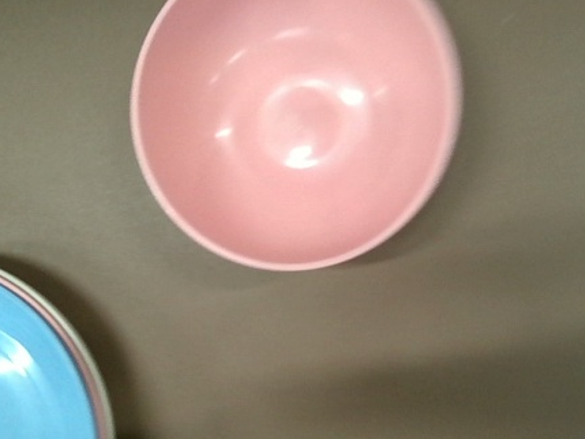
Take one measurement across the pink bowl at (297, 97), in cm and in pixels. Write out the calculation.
Real size ≈ 13.9 cm
Edge pixels: (131, 109), (460, 109)
Apparent size = 460 − 131 = 329 px
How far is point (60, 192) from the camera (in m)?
0.29
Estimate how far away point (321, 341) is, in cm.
27.8
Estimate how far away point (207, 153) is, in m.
0.25
